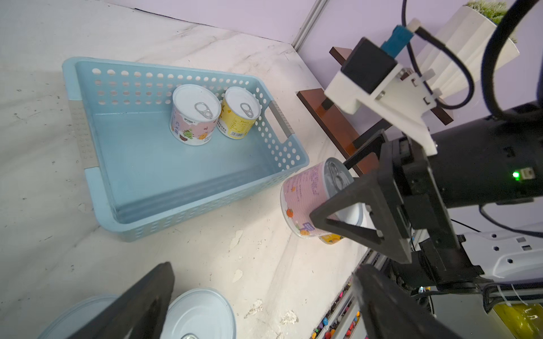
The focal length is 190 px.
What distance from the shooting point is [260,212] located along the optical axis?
34.1 centimetres

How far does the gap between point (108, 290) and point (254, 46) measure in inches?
27.04

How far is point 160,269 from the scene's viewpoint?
0.291 ft

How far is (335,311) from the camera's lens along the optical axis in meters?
0.321

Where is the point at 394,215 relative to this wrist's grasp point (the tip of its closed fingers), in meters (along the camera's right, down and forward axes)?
(0.087, -0.020, 0.034)

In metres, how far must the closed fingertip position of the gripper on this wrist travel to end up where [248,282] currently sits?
0.210

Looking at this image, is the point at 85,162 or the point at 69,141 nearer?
the point at 85,162

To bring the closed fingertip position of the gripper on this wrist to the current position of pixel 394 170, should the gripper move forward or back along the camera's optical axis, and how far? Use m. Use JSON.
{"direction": "forward", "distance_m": 0.038}

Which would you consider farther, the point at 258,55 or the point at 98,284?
the point at 258,55

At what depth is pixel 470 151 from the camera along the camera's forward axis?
0.414ft

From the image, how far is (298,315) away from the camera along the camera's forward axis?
28.6 cm

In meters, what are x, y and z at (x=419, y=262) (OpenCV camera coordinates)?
(0.303, 0.177, 0.376)

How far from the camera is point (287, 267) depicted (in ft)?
1.032

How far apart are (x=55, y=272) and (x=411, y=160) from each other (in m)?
0.336

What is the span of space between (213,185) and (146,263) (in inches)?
5.24

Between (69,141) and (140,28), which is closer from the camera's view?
(69,141)

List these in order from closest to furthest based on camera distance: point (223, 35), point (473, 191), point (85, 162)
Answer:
point (473, 191) → point (85, 162) → point (223, 35)

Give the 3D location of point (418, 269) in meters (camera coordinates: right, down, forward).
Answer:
(0.300, 0.188, 0.375)

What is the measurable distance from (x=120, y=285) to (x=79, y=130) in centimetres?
15.8

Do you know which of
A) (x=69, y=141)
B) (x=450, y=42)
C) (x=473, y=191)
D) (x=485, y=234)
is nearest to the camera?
(x=473, y=191)

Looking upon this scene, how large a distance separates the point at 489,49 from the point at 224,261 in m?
0.317

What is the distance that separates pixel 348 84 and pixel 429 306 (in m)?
0.545

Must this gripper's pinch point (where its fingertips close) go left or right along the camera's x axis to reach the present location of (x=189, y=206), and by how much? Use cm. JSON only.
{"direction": "left", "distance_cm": 8.2}

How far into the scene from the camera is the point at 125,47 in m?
0.374

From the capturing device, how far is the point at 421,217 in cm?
13.0

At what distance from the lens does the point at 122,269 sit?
21.6 centimetres

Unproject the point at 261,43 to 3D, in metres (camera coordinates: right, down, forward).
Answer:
(-0.019, -0.418, 0.684)
